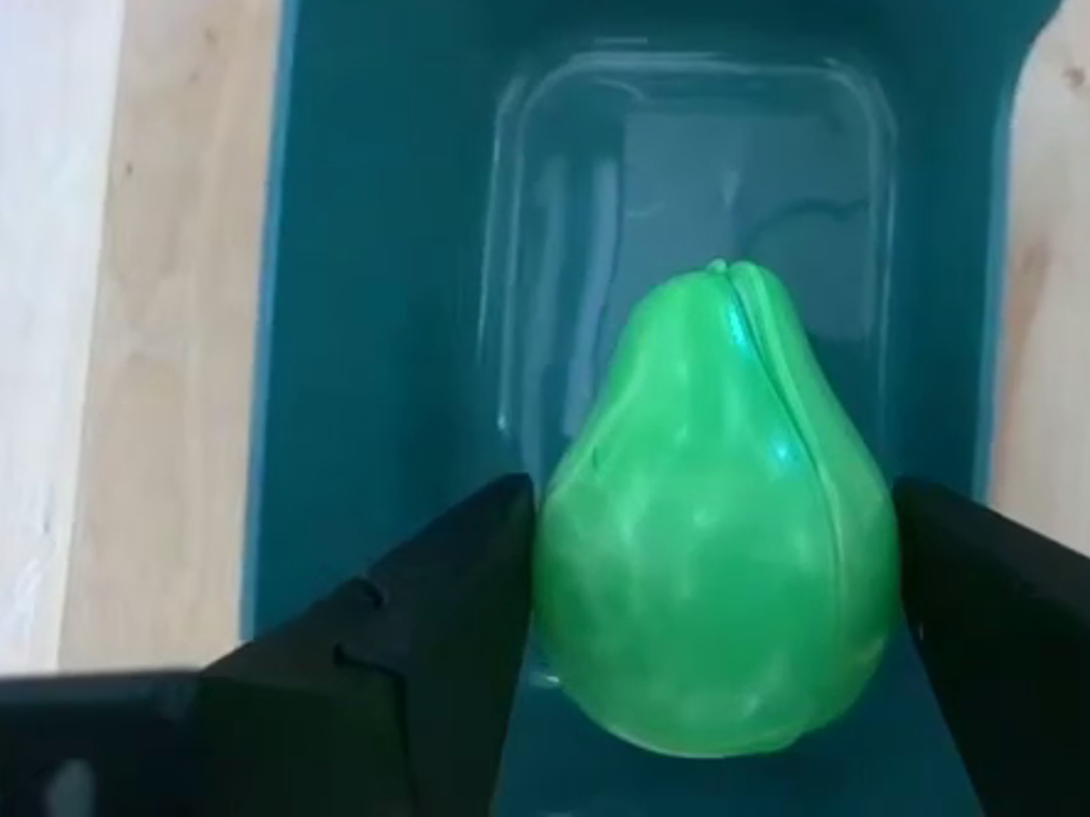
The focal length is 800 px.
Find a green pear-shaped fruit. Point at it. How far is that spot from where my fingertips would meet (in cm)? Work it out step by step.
Where the fingertips would meet: pixel (727, 524), depth ≈ 11.0 cm
Green pear-shaped fruit: pixel (714, 567), depth ≈ 9.1 cm
Ahead = object depth - fingertip depth = 9.1 - 11.0 = -1.9 cm
Right of the fingertips ≈ -0.3 cm
Down from the fingertips ≈ 0.2 cm
Distance = √(ahead² + right² + down²) = √((-1.9)² + (-0.3)² + 0.2²) = 1.9 cm
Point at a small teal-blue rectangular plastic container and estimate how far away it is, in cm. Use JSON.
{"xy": [594, 107], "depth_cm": 15.7}
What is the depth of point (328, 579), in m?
0.119
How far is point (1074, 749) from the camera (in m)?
0.069
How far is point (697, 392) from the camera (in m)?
0.097
